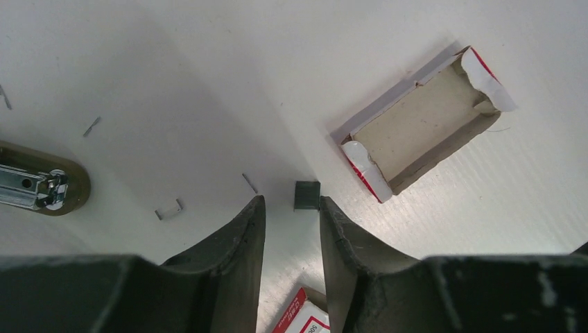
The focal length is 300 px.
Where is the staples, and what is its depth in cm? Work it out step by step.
Location: (307, 195)
Edges: (306, 181), (306, 209)
Size in the image = 209 - 181 = 28 px
Physical size ≈ 1.4 cm
Distance = focal length × physical size / size in the image = 300 × 1.4 / 28 = 15.0 cm
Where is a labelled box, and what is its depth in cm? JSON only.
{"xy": [303, 318], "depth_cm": 14.7}
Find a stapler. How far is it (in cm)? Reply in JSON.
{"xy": [37, 186], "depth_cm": 13.2}
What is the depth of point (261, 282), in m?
0.159
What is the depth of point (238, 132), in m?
0.148
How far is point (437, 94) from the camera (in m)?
0.150
